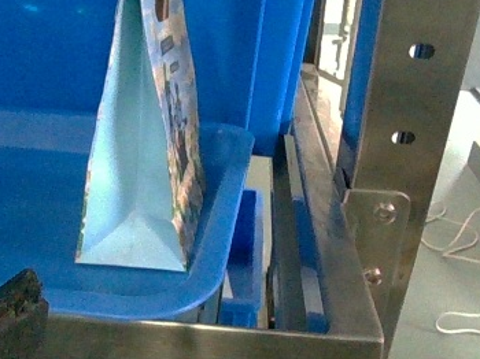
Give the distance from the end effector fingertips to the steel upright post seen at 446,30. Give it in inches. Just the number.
9.4

